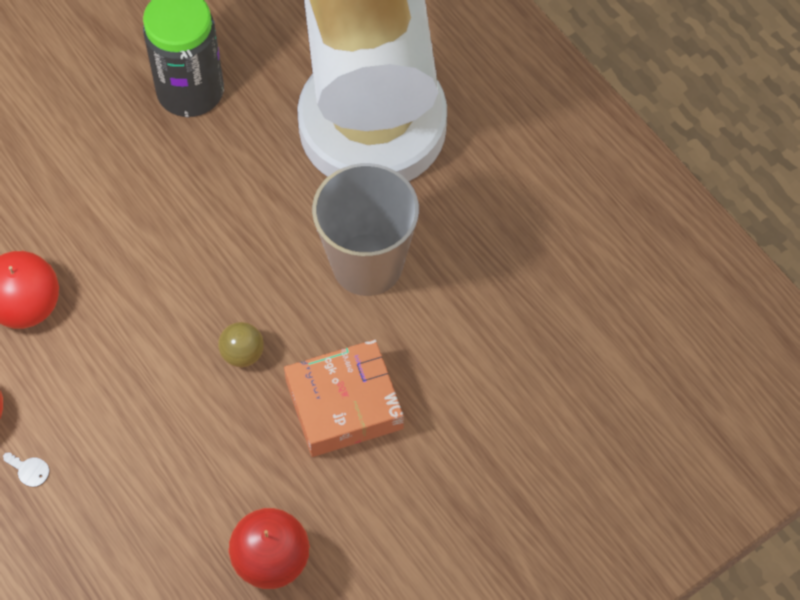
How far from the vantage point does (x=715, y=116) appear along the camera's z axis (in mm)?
2843

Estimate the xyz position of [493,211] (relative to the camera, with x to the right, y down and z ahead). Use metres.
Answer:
(0.086, -0.082, 1.777)

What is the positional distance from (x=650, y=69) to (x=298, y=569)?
4.877 ft

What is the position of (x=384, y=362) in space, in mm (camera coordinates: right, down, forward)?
(-14, 55, 1709)

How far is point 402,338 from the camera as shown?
1.719 metres

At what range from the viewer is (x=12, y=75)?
1.844 meters

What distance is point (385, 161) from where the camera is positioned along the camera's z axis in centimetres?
176.0

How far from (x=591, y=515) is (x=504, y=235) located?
0.280 m

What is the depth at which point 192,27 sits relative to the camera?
1718 mm

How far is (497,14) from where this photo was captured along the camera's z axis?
1874 millimetres

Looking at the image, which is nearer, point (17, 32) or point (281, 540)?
point (281, 540)

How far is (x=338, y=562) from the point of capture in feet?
5.335

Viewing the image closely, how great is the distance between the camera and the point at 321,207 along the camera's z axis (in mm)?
1680

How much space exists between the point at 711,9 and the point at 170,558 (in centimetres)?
160.3

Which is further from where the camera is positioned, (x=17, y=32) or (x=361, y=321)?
(x=17, y=32)

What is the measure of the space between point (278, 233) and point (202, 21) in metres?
0.204
